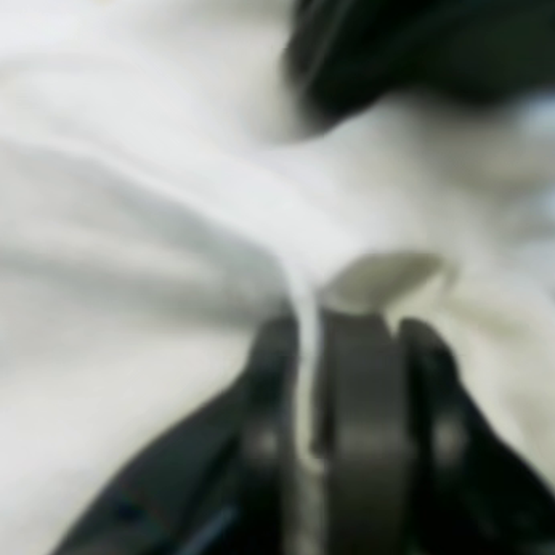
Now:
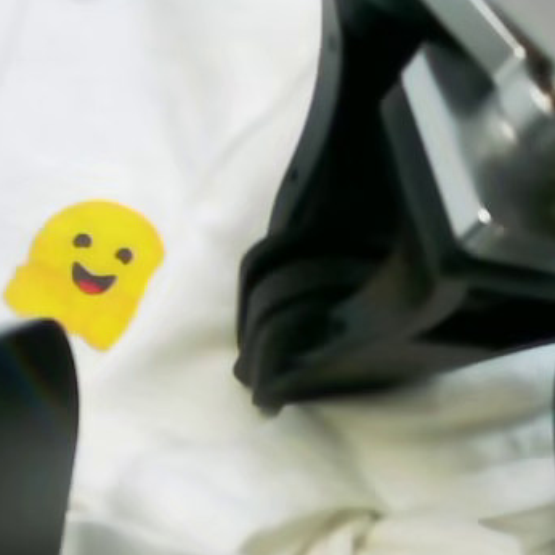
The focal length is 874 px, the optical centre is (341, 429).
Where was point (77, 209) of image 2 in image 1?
out of view
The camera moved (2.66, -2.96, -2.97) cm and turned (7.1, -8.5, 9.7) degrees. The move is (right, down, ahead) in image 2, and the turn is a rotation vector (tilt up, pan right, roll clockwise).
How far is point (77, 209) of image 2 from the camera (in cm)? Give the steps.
In image 1: out of view, so can't triangulate
Depth ≈ 20.0 cm
